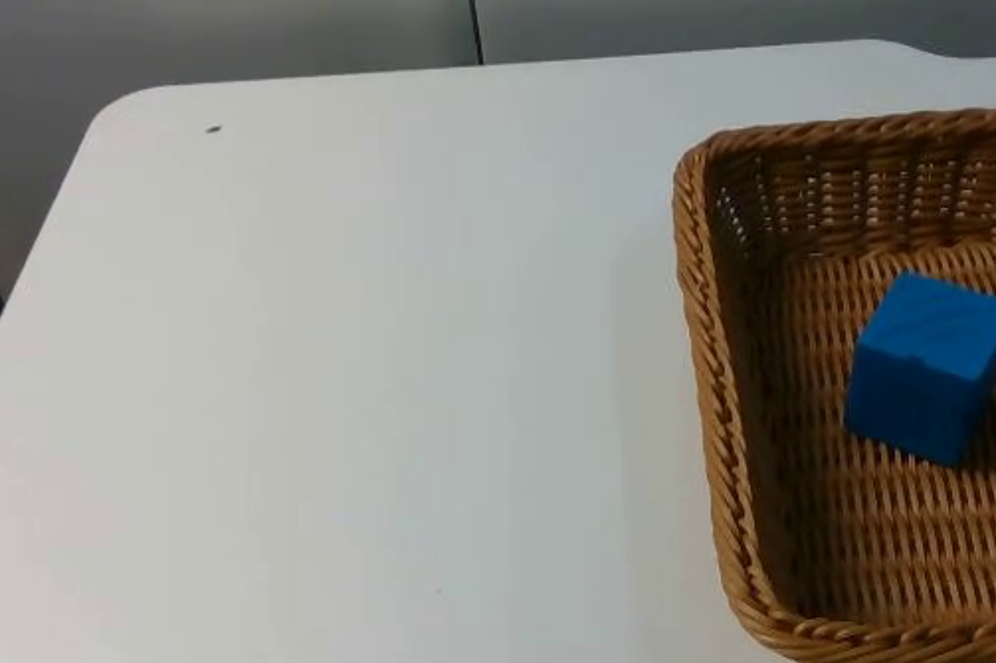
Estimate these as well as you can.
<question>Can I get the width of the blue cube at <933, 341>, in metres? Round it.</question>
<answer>0.06 m.</answer>
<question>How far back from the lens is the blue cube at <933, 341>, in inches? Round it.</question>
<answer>19 in.</answer>
